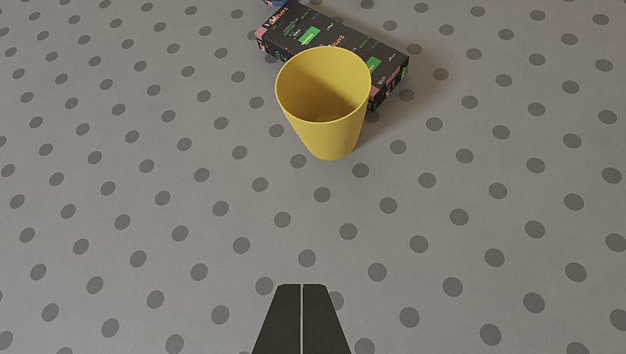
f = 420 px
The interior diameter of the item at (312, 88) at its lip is 8.4 centimeters.
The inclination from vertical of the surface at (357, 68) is 7°.
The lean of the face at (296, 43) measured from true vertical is 90°.
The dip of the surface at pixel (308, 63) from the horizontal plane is 83°.
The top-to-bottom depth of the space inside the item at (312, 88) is 9.1 centimeters.
